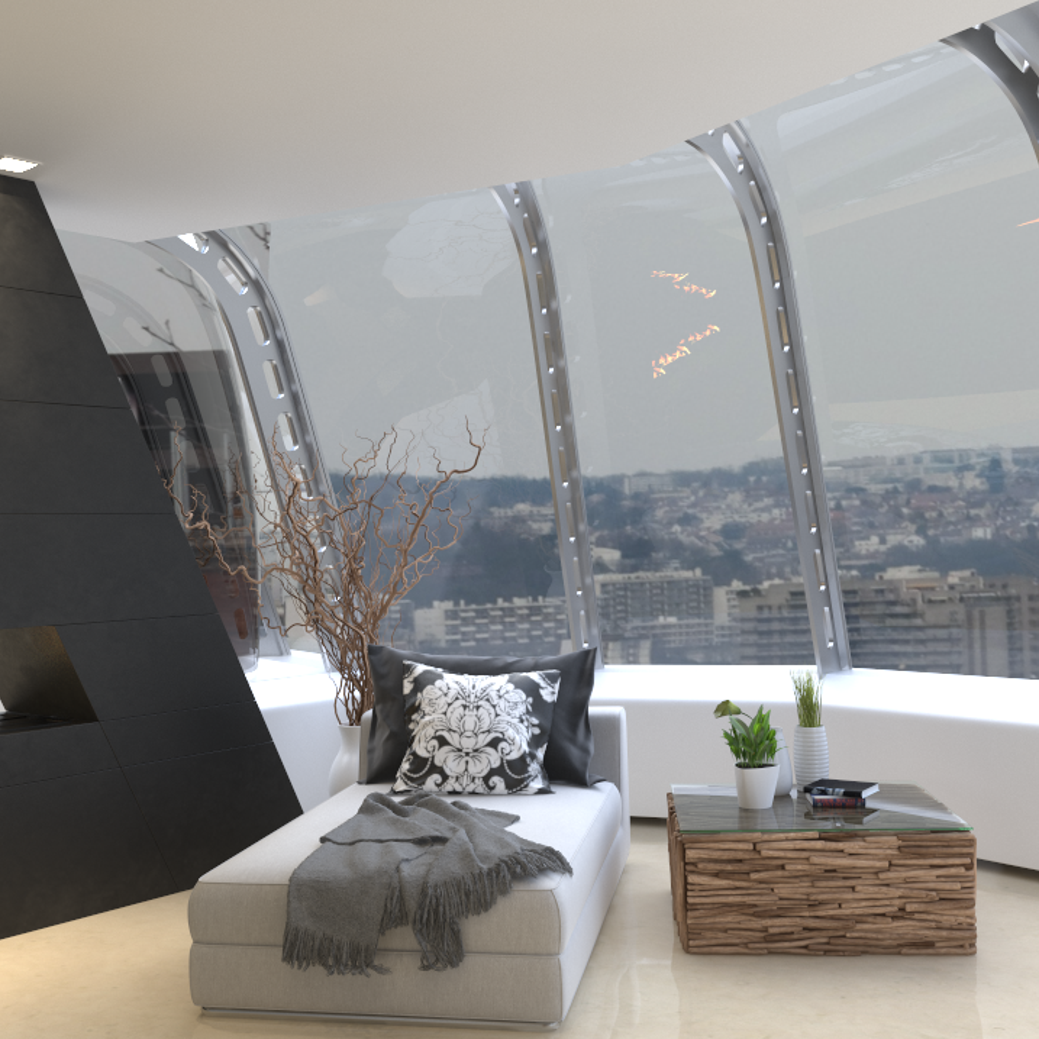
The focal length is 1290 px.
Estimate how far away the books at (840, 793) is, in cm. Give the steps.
Endpoints: (802, 788), (878, 791)
Actual size ≈ 28.1 cm
Apparent size = √((878 − 802)² + (791 − 788)²) = 76 px
Distance from the camera = focal length × actual size ÷ apparent size = 1290 × 28.1 ÷ 76 = 477.0 cm
